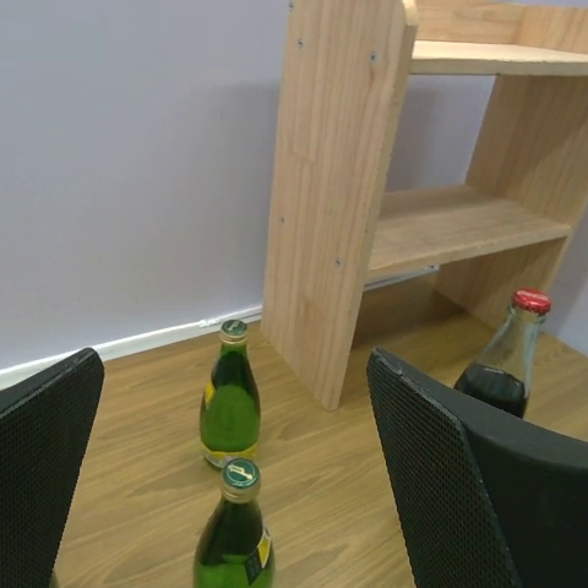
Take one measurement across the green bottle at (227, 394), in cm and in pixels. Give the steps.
Physical size ≈ 5.8 cm
Endpoints: (203, 394), (257, 394)
Size in pixels = 257 - 203 = 54 px
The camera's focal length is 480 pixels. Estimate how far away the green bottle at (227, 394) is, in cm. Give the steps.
Distance = focal length · physical size / size in pixels = 480 · 5.8 / 54 = 51.6 cm
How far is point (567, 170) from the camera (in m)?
0.673
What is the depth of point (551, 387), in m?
0.707
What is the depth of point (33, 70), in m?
0.517
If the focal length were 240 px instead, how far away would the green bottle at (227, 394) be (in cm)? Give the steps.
Distance = focal length · physical size / size in pixels = 240 · 5.8 / 54 = 25.8 cm
